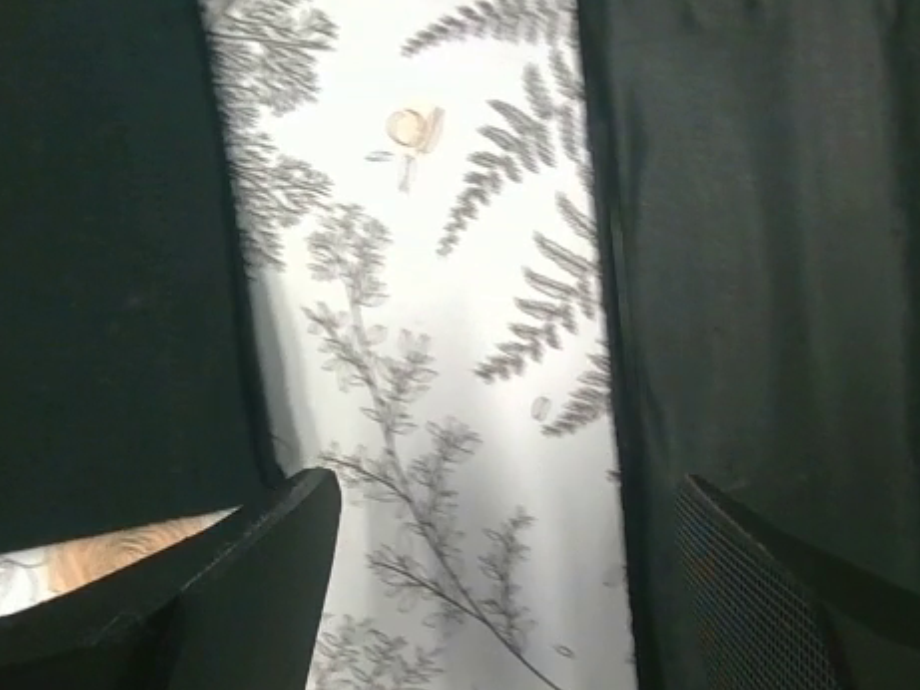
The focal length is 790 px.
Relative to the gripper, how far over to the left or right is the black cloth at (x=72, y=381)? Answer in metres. left: 0.095
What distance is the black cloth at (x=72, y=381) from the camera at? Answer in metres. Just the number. 0.172
